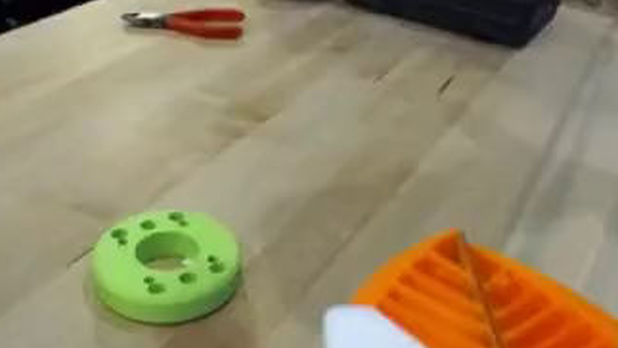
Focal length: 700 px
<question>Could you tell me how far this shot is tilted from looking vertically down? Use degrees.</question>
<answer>58</answer>
